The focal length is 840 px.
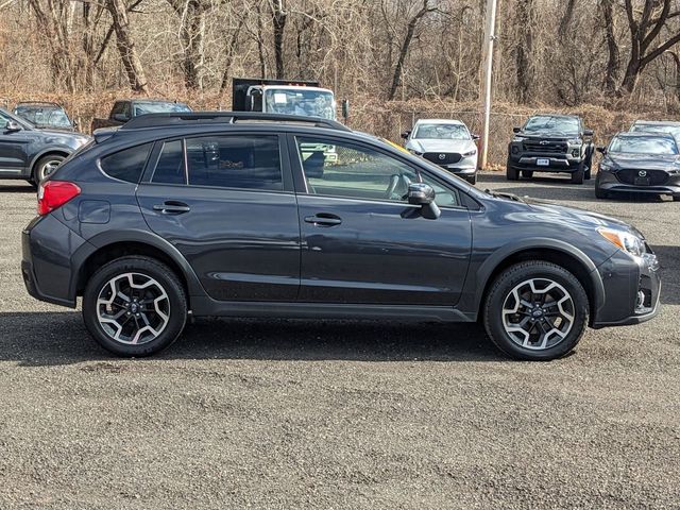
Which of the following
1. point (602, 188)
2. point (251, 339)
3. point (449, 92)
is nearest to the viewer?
point (251, 339)

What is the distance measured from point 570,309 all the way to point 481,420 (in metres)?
1.51

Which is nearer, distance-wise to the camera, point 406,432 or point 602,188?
point 406,432

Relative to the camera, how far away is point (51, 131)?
16.6 meters

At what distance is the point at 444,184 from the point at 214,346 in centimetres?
212

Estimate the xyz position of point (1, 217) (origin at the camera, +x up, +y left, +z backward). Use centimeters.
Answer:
(60, 539, -1340)

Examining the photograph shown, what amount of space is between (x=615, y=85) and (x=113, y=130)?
34.8 metres

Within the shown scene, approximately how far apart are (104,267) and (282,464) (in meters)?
2.41

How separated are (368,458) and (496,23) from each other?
112 feet

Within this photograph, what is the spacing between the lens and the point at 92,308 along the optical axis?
5957 mm

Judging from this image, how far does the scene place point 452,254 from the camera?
235 inches

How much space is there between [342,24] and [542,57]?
12582mm

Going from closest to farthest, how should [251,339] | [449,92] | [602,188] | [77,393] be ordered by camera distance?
[77,393] < [251,339] < [602,188] < [449,92]

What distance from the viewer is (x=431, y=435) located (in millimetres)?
4672

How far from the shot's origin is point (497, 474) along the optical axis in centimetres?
418

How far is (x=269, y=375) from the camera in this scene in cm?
568

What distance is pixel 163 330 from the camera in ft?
19.7

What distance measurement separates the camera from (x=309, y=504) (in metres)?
3.83

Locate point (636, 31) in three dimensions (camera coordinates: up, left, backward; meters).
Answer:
(9.51, -12.63, -35.75)

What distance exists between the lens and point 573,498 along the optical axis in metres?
3.93

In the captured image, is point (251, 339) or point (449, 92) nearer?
point (251, 339)

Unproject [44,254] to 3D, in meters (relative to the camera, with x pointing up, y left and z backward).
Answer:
(0.00, 2.11, -6.00)
